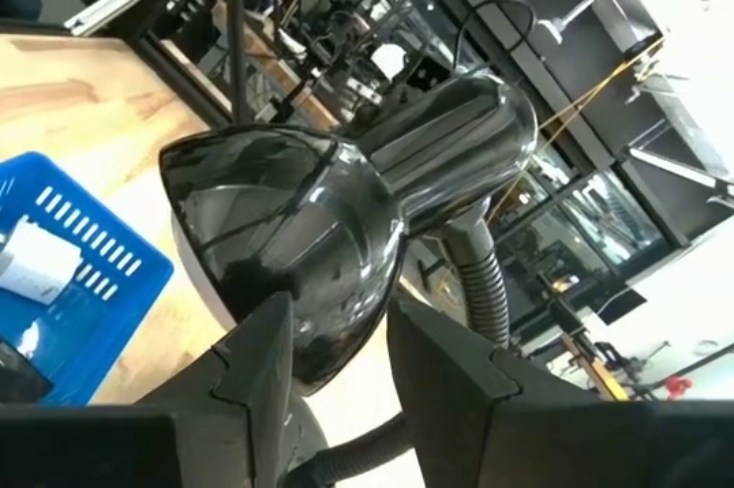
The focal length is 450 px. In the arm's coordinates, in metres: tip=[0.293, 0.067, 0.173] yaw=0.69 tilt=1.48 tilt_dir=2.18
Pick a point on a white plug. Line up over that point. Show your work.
White plug: pixel (33, 263)
Spot straight below the gripper: below the picture
Offset right in the picture ≈ -0.081 m
Offset up in the picture ≈ 0.131 m
Picture right, in the arm's axes = (cos(yaw), sin(yaw)) = (cos(0.69), sin(0.69)) = (0.771, 0.637)
Picture up, in the arm's axes = (-sin(yaw), cos(yaw)) = (-0.637, 0.771)
Move = offset right × picture right + offset up × picture up = -0.081 × (0.771, 0.637) + 0.131 × (-0.637, 0.771) = (-0.146, 0.049) m
New position = tip + move = (0.293, 0.067) + (-0.146, 0.049) = (0.147, 0.116) m
Distance to move = √((-0.146)² + 0.049²) = 0.154 m
Lined up to begin with (within 0.02 m)? 0.154 ≥ 0.02, so no
